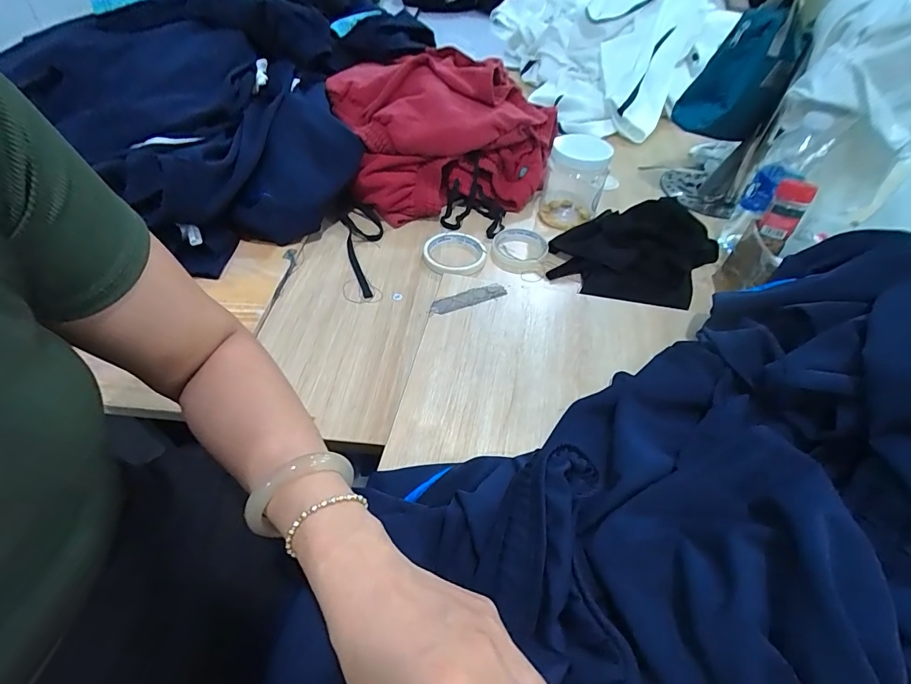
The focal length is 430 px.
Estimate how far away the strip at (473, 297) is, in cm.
53.9
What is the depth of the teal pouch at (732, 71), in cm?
66.6
